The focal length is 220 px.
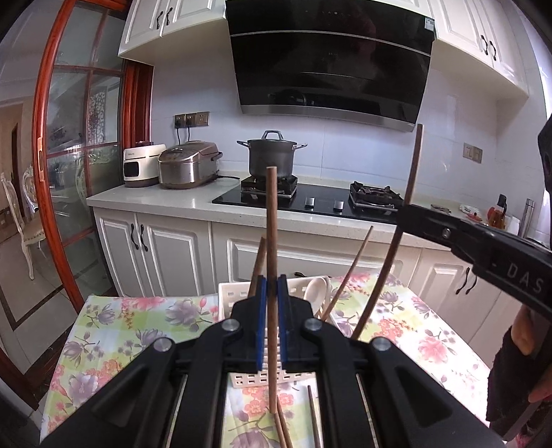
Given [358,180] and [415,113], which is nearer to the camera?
[415,113]

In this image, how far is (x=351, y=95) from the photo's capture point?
0.863 metres

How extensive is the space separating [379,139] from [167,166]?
108.3 centimetres

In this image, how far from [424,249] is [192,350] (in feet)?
2.555

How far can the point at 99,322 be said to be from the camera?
31.0cm

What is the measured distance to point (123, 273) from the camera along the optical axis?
992 millimetres

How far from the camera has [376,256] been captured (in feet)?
2.209

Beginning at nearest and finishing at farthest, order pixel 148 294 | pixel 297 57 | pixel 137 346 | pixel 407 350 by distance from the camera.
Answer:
pixel 137 346, pixel 407 350, pixel 297 57, pixel 148 294

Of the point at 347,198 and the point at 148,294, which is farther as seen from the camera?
the point at 148,294

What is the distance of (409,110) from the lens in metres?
0.826

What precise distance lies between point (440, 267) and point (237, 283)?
0.758 meters

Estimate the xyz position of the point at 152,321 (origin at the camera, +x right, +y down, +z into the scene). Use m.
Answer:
(-0.242, 0.191, 0.353)

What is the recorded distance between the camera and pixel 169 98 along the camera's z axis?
1.167 metres

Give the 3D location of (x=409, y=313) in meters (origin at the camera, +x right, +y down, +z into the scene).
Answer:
(0.310, 0.204, 0.411)

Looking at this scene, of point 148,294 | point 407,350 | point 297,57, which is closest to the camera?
point 407,350

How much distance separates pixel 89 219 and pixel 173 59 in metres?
1.176

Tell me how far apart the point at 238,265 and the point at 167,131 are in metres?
1.071

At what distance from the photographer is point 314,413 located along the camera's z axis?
0.707ft

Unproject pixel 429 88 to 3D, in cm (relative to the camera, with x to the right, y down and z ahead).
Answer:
(88.5, -78.4, 85.6)

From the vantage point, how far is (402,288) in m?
0.502

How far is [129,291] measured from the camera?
1042 mm

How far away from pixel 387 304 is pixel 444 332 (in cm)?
16.5

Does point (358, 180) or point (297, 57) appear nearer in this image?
point (297, 57)
